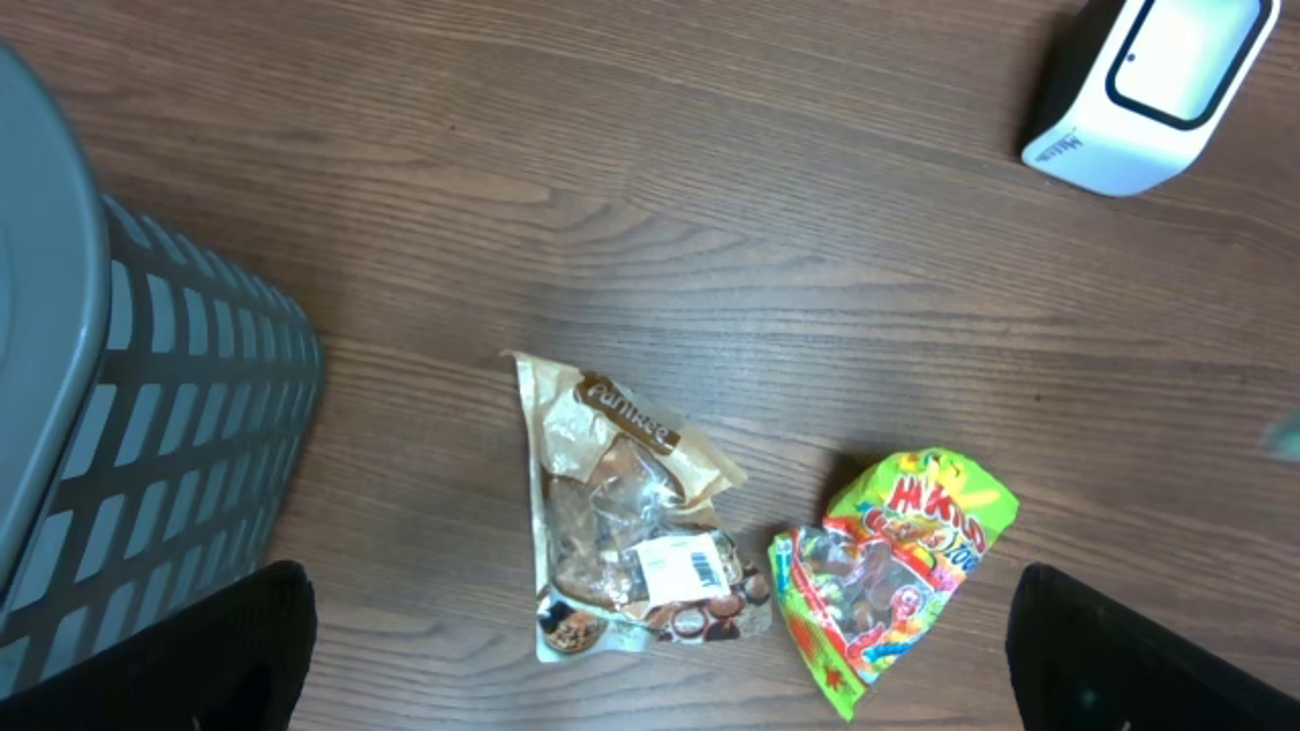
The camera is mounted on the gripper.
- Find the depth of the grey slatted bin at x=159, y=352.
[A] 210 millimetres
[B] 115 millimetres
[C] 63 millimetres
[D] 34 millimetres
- A
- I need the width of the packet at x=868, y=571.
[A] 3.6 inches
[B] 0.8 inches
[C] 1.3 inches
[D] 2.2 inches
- A
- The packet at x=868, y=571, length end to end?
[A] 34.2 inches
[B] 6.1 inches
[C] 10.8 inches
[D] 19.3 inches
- B
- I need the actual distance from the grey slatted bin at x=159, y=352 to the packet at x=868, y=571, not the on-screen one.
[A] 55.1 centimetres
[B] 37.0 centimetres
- B
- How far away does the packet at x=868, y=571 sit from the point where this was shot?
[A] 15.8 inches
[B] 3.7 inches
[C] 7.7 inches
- A
